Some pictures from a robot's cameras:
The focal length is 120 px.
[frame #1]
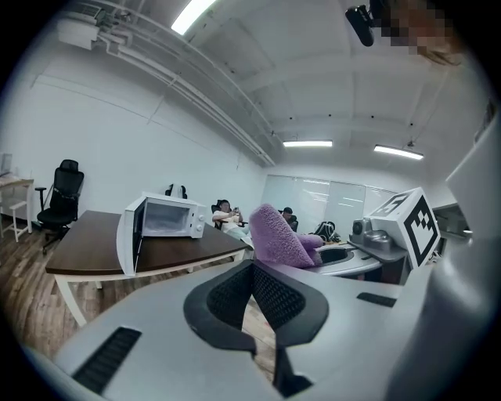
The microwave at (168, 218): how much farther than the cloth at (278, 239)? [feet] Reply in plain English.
2.5 feet, approximately.

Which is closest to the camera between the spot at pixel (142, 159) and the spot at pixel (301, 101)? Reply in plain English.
The spot at pixel (142, 159), by the look of it.

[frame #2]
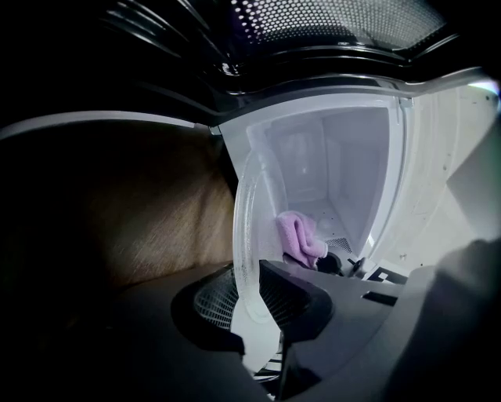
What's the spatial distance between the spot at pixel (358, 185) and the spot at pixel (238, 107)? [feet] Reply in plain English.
roughly 1.0 feet

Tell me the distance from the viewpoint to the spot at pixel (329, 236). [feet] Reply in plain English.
About 0.9 feet from the camera.

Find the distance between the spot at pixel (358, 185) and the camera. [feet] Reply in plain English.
Maybe 0.7 feet.

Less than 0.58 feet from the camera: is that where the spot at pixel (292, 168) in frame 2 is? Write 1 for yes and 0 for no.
0

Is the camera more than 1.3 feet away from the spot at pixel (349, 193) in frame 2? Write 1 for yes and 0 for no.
0

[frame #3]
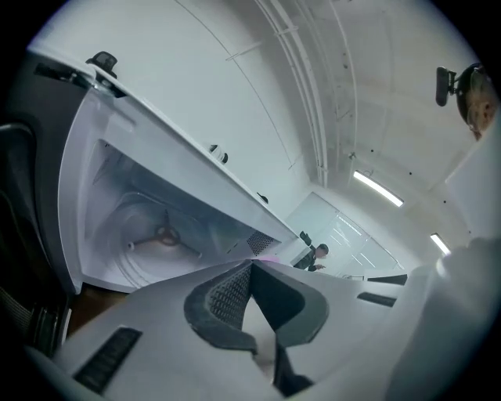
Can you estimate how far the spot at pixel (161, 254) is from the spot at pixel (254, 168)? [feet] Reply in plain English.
~7.2 feet

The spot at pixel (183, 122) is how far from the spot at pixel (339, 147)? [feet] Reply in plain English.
About 11.4 feet, straight-line.

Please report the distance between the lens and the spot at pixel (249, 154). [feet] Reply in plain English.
6.6 feet from the camera.

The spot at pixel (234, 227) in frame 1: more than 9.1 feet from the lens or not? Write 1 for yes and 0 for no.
0

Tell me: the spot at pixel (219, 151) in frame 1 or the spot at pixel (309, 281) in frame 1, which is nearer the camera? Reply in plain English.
The spot at pixel (309, 281) in frame 1 is closest.

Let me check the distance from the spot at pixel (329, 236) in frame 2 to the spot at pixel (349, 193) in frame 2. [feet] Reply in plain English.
Approximately 0.4 feet.

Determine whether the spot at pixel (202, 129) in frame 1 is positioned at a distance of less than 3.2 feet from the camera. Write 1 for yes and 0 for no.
0

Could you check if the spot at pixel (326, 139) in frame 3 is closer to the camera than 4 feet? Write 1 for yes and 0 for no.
0

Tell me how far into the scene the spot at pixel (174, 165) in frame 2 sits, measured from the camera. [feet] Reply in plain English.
Depth: 0.3 feet.

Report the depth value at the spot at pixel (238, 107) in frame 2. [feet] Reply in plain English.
About 0.3 feet from the camera.

